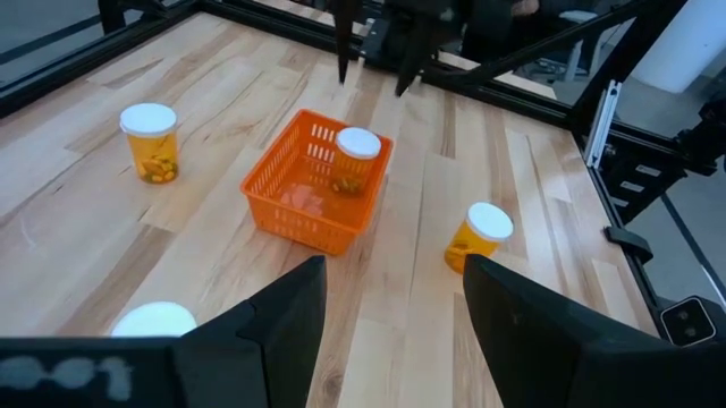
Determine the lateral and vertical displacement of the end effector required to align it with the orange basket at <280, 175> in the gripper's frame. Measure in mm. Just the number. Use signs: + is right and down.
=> [-101, 46]
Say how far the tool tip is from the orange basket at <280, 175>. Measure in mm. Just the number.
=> 303
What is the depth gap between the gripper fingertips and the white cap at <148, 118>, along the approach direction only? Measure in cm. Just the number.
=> 24
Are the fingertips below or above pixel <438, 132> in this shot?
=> below
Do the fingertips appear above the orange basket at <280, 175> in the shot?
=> no
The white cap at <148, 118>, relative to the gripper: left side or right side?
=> left
